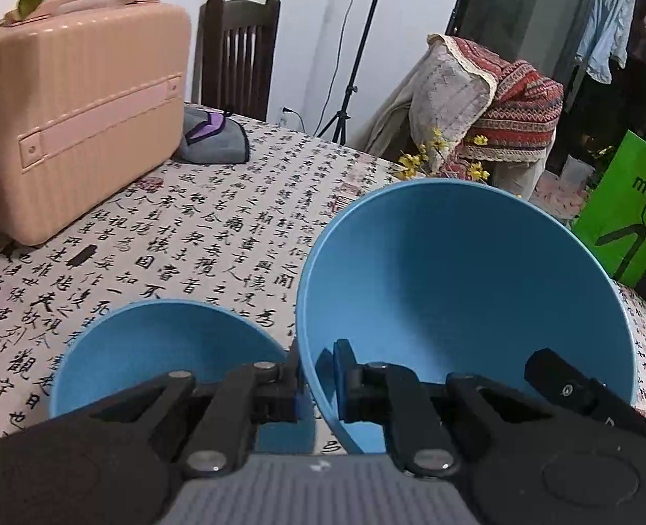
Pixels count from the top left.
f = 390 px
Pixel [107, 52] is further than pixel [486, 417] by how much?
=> 24.1cm
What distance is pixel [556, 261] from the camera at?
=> 17.1cm
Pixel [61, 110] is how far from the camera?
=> 28.9cm
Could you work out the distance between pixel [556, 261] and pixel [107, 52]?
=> 42.7cm
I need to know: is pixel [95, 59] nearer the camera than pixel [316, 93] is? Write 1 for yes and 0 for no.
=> 1
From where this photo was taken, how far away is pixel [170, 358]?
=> 25.2cm
